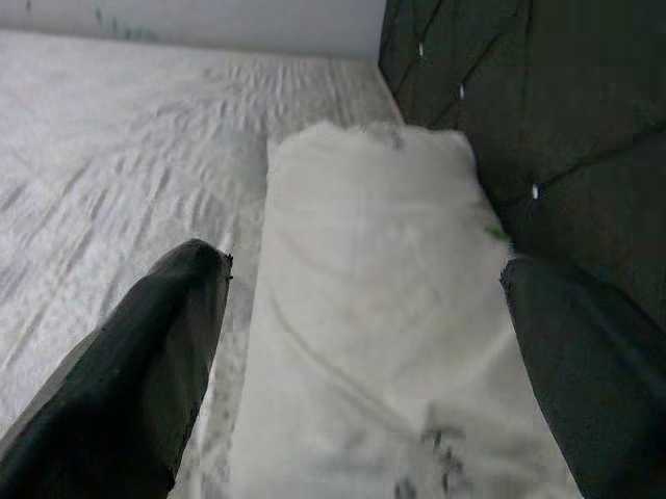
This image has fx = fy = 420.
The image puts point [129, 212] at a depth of 0.674 m.
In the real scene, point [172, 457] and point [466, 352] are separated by 0.301 m, point to point.
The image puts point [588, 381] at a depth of 0.072 m.
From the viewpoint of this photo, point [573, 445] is 0.077 m away.
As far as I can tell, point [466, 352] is 0.338 m from the camera.
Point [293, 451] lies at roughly 0.319 m from the camera.
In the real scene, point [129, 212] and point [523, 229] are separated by 0.579 m, point to point.
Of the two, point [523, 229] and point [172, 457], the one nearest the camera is point [172, 457].
